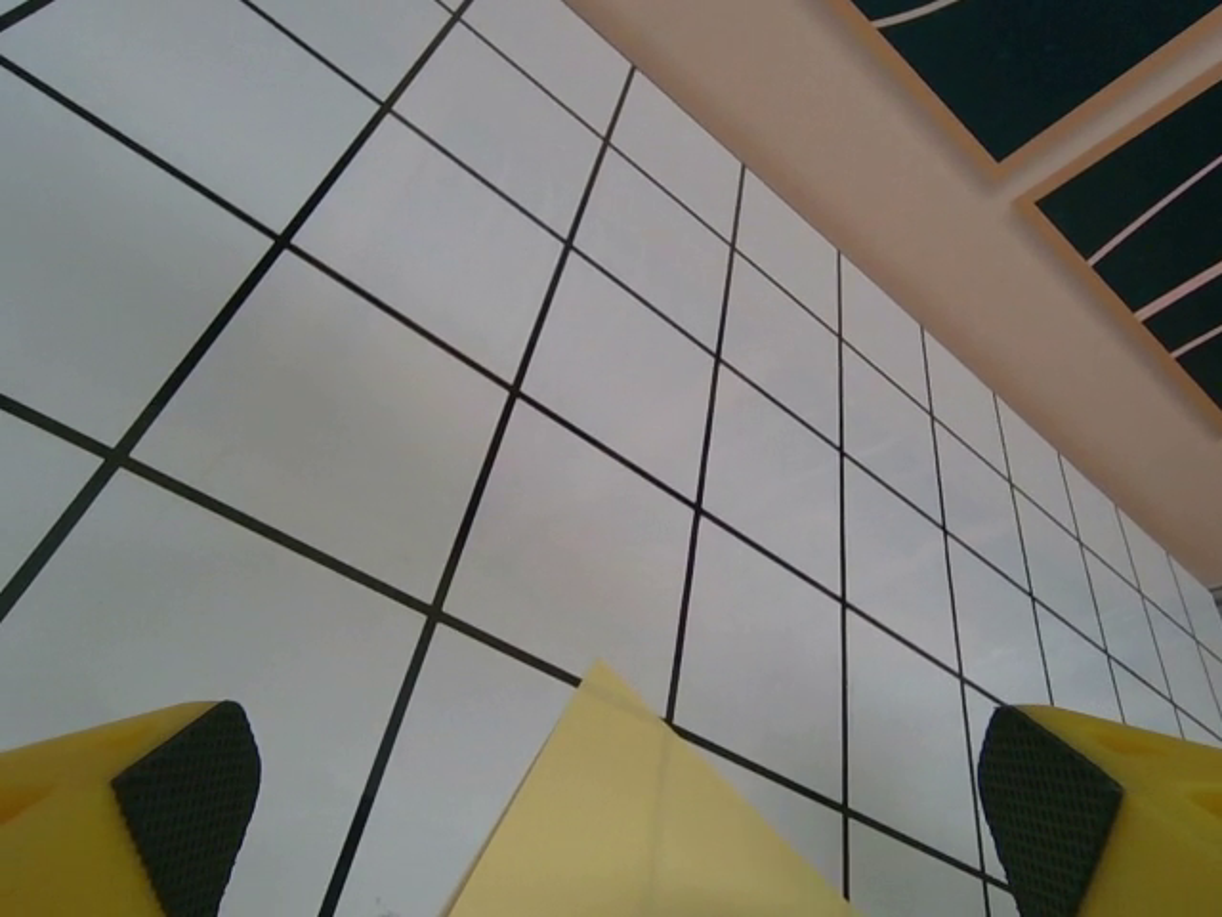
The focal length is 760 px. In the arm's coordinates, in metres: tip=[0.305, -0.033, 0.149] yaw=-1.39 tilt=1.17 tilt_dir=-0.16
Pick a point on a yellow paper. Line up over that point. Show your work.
Yellow paper: at (621, 826)
Where the gripper would land: (268, 848)
Gap right in the picture: about 0.110 m
Gap up in the picture: about 0.014 m
Picture right, in the arm's axes = (cos(yaw), sin(yaw)) = (cos(-1.39), sin(-1.39)) = (0.180, -0.984)
Picture up, in the arm's axes = (-sin(yaw), cos(yaw)) = (0.984, 0.180)
Move = gap right * picture right + gap up * picture up = 0.110 * (0.180, -0.984) + 0.014 * (0.984, 0.180) = (0.034, -0.106) m
Target = tip + move = (0.305, -0.033) + (0.034, -0.106) = (0.339, -0.139) m
Distance to move = sqrt(0.034^2 + (-0.106)^2) = 0.111 m
Lined up already (within 0.02 m)? 0.111 >= 0.02, so no
